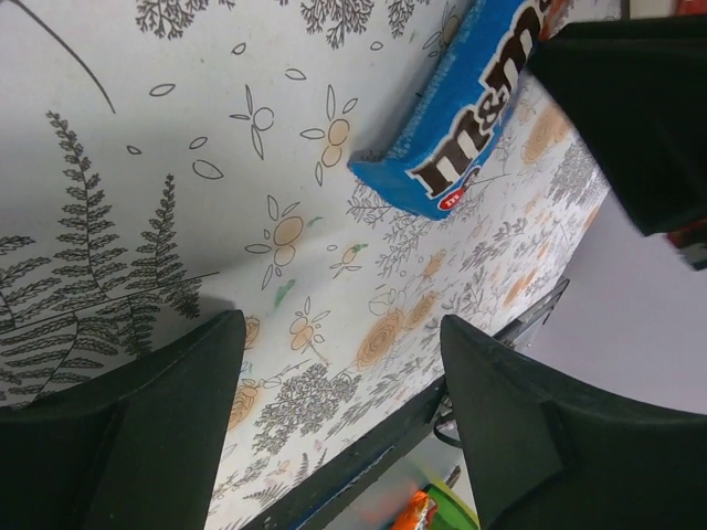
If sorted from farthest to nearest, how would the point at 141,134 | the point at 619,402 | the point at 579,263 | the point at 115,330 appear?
the point at 579,263 > the point at 115,330 > the point at 141,134 > the point at 619,402

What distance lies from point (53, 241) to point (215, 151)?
1.69 inches

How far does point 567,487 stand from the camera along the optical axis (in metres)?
0.065

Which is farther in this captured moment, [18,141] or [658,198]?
[658,198]

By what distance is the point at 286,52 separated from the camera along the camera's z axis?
0.112 m

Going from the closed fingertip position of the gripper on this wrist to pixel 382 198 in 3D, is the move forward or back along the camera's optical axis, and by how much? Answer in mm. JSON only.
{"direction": "forward", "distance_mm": 30}

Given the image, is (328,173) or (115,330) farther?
(328,173)

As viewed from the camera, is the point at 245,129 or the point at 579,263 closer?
the point at 245,129

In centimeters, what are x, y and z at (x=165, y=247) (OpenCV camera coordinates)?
(-4.8, -0.6, 11.5)

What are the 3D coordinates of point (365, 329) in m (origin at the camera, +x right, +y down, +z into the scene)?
(0.011, 0.033, 0.235)

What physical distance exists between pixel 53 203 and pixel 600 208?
2.262 feet

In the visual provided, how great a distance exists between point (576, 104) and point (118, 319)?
16.9 centimetres

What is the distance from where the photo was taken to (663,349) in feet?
2.097

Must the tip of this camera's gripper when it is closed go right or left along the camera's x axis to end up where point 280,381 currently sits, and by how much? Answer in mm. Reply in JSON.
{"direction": "left", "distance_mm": 28}

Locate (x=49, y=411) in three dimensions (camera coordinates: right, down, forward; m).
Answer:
(-0.043, 0.021, 0.062)

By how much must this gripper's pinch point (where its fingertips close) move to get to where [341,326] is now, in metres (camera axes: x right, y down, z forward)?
(0.000, 0.010, 0.063)

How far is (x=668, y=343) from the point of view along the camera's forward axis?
24.85 inches

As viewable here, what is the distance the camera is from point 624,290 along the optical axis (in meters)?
0.643

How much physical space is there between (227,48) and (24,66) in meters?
0.041

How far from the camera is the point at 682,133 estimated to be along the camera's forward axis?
140 mm

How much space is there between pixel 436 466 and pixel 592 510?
72.2 cm

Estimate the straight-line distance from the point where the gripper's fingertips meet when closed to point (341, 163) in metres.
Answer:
0.054

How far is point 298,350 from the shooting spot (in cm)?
19.4

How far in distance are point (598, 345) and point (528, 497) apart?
0.734 m

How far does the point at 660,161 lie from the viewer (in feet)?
0.488

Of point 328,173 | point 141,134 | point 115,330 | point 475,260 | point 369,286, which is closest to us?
point 141,134

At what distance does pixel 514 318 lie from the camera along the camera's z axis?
541 millimetres
